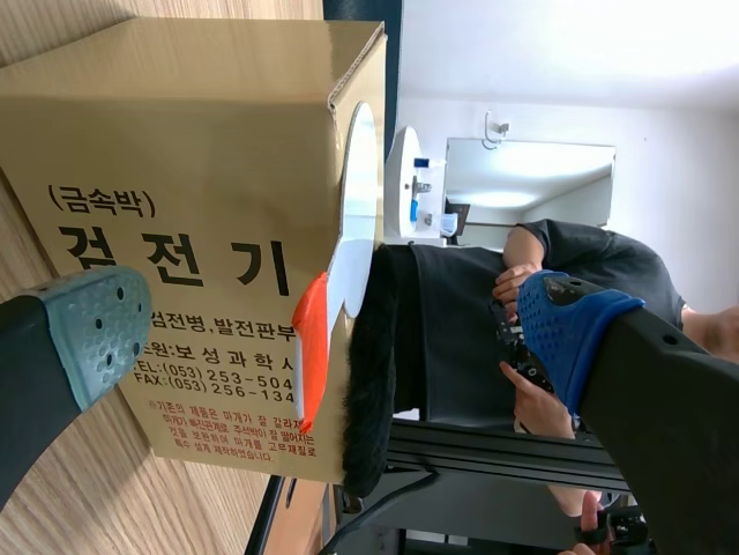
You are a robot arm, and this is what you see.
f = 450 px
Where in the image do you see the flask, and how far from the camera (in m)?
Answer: This image doesn't seem to have a flask in it.
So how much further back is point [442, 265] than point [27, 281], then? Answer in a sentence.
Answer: My estimate is 0.81 metres.
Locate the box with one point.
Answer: [173, 139]
